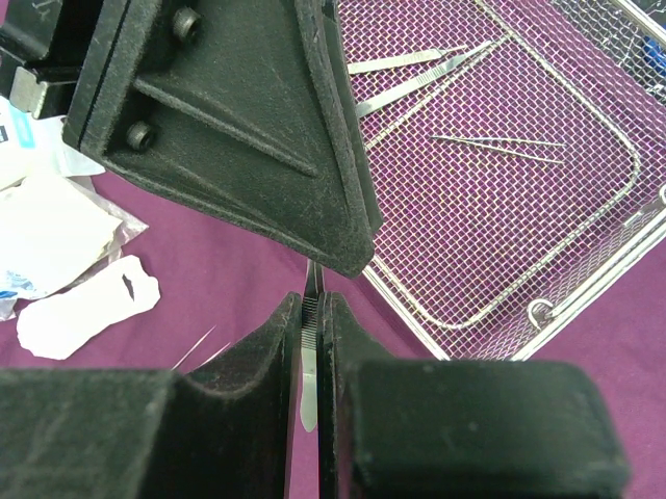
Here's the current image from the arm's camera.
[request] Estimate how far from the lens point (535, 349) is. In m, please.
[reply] 0.233 m.
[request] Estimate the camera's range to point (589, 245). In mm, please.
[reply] Depth: 305 mm.
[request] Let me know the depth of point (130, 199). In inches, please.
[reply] Its depth is about 13.3 in.
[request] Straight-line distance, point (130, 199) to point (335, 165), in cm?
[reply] Looks like 28.2 cm.
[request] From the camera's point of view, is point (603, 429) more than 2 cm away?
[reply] Yes
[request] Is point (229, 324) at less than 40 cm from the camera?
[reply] Yes
